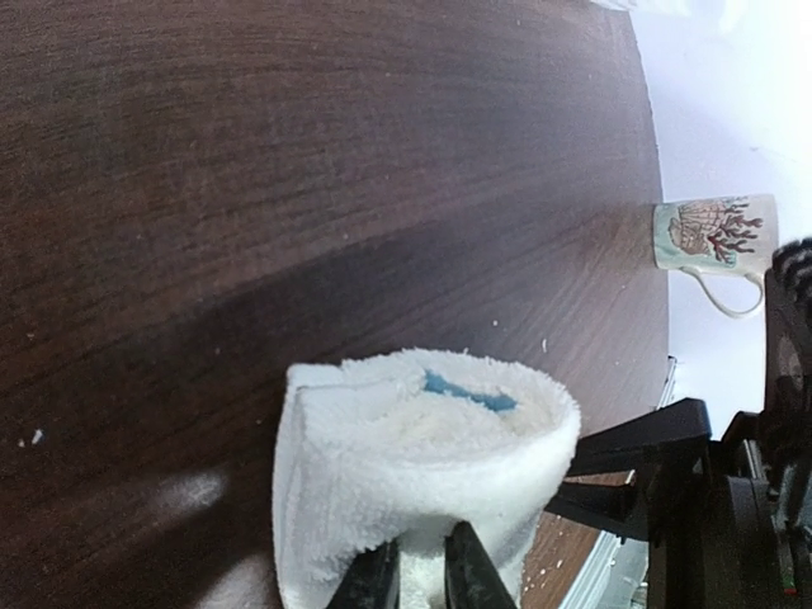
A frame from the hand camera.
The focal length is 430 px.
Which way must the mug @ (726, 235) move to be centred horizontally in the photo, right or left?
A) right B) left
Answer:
B)
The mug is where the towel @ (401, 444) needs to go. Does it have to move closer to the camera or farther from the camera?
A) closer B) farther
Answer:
B)
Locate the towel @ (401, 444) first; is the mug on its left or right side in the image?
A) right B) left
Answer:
A)
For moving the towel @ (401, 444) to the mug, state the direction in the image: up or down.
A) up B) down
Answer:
A)
